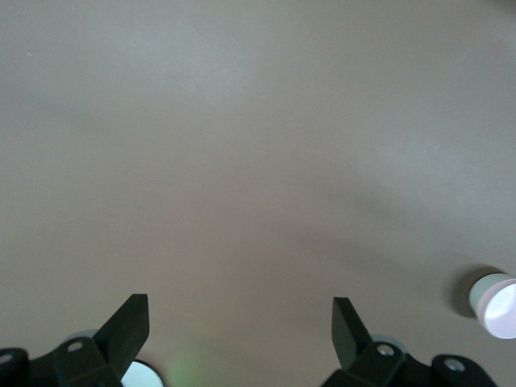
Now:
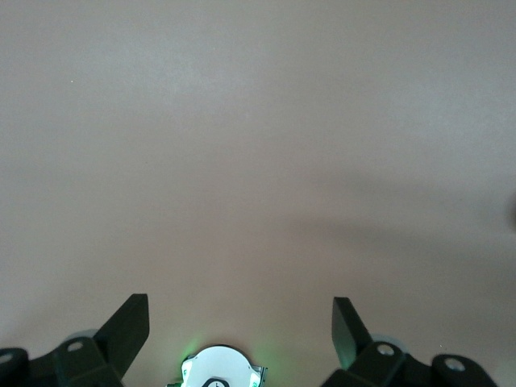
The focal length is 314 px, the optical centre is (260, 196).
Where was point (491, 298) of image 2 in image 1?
hidden
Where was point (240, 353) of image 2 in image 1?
[153, 371]
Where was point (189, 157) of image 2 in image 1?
[141, 165]
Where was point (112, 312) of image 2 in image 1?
[24, 304]
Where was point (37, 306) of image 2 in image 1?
out of view
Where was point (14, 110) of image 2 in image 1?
out of view
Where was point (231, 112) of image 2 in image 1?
[194, 130]
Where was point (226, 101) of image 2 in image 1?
[192, 117]
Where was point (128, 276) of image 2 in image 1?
[50, 271]
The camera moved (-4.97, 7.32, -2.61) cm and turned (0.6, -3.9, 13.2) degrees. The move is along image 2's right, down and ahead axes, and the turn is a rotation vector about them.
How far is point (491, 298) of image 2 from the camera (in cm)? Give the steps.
Match in image 1: hidden, so can't triangulate
Estimated depth: about 66.6 cm
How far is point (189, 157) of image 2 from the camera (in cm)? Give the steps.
Match in image 1: (141, 165)
Lens distortion: small
With the camera's turn undone = (141, 165) rotated by (-0.6, 3.9, -13.2) degrees = (161, 194)
Shift in y = 194 - 157 = 37 px
Pixels from centre = 194 - 196 = -2 px
Depth = (focal length * move down - pixels from centre * move ahead) / shift = (314 * 7.32 - (-2) * (-2.61)) / 37 = (2298.48 - 5.22) / 37 = 2293.26 / 37 = 62.0 cm
